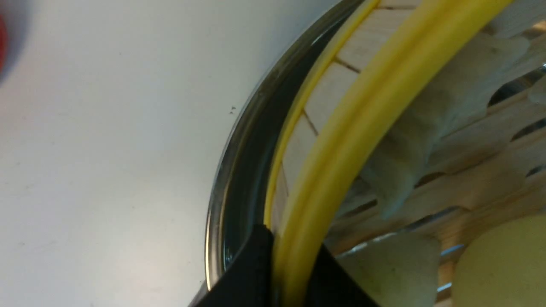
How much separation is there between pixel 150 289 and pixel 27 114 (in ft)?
0.385

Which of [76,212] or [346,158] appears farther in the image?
[76,212]

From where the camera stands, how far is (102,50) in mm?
202

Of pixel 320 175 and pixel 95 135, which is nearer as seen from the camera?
pixel 320 175

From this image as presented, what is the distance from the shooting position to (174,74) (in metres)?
0.207

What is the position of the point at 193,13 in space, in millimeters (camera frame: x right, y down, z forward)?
(-43, -76, 203)

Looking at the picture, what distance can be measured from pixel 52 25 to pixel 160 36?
0.178 ft

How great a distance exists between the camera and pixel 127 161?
0.212 meters

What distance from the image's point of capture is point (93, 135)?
0.208m

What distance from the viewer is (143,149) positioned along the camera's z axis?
8.34 inches

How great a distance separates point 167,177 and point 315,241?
5.92 inches

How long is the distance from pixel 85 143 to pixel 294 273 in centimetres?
16.7

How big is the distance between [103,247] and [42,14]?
128 millimetres

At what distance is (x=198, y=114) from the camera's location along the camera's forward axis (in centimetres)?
21.1

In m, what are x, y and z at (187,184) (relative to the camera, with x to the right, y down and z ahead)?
(-0.049, 0.015, 0.216)

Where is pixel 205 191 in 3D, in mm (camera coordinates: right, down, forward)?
(-39, 19, 218)

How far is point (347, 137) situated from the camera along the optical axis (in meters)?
0.072

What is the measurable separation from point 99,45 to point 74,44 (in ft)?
0.041

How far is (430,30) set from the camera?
6.8 centimetres

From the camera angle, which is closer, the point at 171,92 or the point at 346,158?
the point at 346,158

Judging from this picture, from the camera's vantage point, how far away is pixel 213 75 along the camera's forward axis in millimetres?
208
